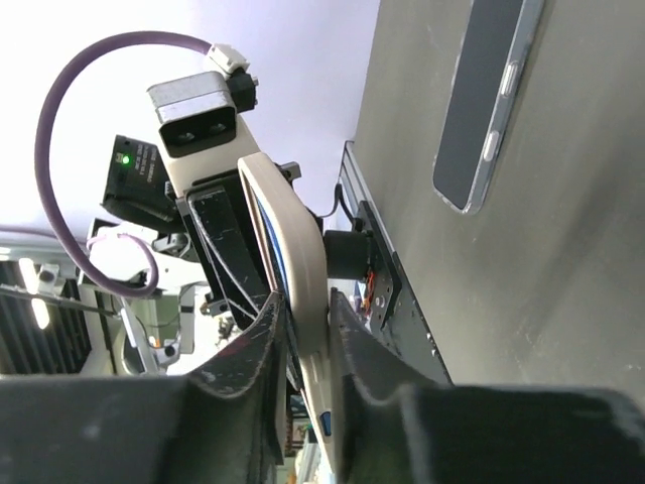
the surface at <297, 79> z distance from camera: 67.1 centimeters
the surface at <163, 122> vs the surface at <253, 31> farther: The surface at <253, 31>
far object the surface at <63, 159> vs the surface at <614, 100>: The surface at <63, 159>
the surface at <589, 237> distance from viewpoint: 18.4 centimeters
